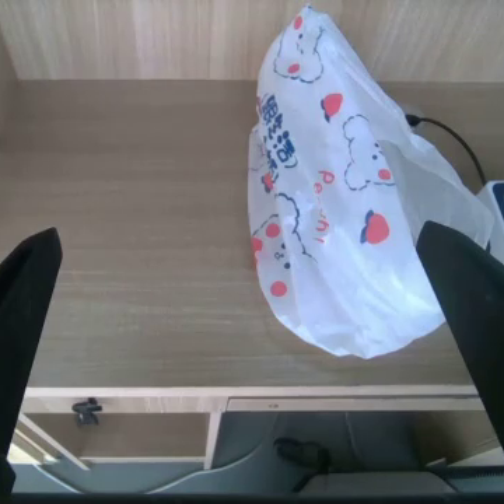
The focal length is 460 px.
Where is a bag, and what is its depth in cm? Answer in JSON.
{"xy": [352, 181], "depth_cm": 40.9}
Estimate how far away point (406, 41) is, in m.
0.629
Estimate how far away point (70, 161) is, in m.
0.596
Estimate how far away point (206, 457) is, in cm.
90.1
